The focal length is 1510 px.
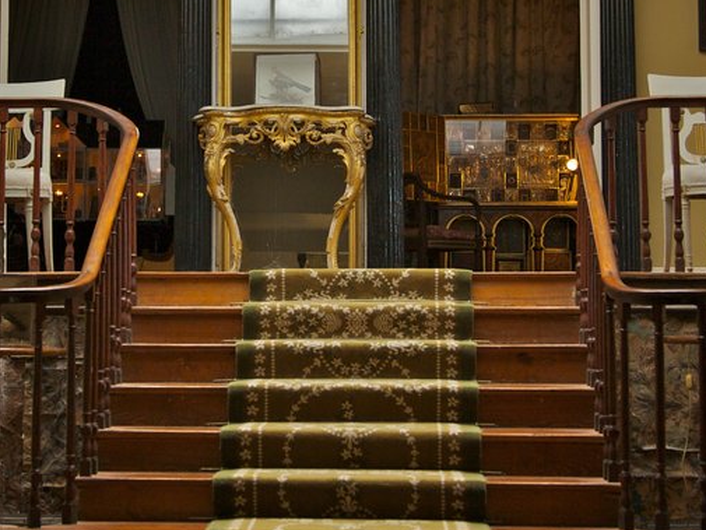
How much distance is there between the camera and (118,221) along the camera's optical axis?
6301 millimetres

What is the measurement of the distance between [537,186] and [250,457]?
23.4 ft

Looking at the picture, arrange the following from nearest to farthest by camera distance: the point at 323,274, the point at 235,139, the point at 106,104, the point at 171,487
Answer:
the point at 171,487 → the point at 323,274 → the point at 235,139 → the point at 106,104

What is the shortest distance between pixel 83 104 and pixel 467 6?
7185 mm

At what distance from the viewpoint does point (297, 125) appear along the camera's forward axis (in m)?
8.38

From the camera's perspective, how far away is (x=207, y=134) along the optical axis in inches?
331

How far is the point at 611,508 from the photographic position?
216 inches

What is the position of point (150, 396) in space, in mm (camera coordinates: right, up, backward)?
(-816, -529, -6081)

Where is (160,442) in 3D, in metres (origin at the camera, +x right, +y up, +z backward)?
(-0.74, -0.68, -5.83)

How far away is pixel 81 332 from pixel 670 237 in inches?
114

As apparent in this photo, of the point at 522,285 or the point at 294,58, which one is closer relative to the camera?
the point at 522,285

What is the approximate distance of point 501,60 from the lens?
13521mm

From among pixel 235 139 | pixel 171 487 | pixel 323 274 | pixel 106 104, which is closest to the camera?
pixel 171 487

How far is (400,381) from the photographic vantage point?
6124mm

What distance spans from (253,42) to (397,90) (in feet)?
2.99

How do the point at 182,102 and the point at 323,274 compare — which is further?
the point at 182,102

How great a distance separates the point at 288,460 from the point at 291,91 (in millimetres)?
3599

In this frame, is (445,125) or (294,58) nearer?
(294,58)

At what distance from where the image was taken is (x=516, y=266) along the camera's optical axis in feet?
40.5

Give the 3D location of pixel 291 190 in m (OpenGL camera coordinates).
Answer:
(-0.36, 0.44, -8.93)

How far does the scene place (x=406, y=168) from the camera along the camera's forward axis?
12.4 meters

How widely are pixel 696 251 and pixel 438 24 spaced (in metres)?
5.09

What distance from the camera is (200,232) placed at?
8.92 meters
